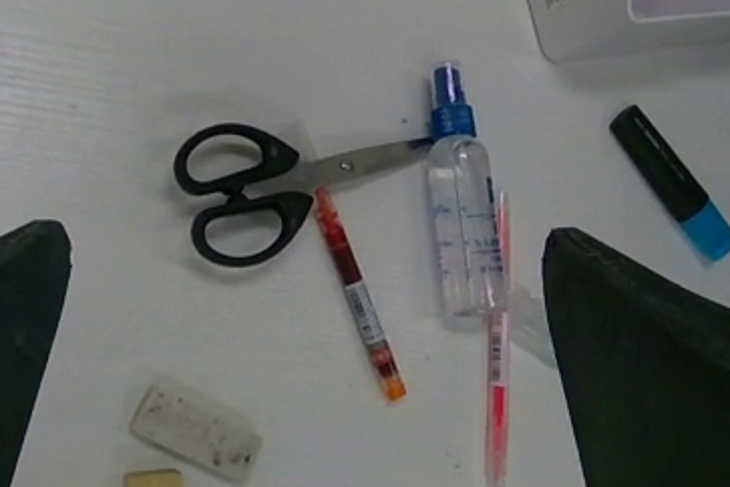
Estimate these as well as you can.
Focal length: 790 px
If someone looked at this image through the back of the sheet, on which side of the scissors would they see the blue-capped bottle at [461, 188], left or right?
left
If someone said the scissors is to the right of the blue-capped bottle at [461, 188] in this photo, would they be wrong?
yes
